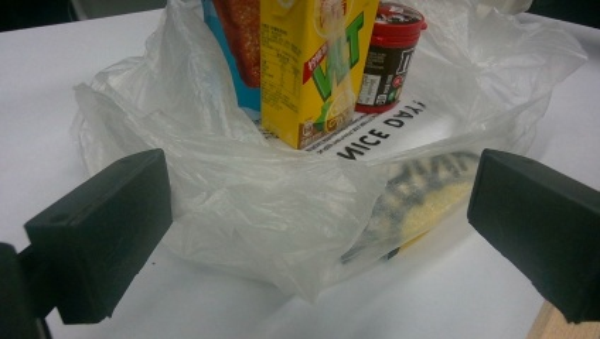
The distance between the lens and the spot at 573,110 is 30 centimeters.
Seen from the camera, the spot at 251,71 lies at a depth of 23 centimeters.
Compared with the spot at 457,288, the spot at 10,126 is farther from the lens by 6 centimeters.
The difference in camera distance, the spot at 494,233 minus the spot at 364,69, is -15 centimeters.
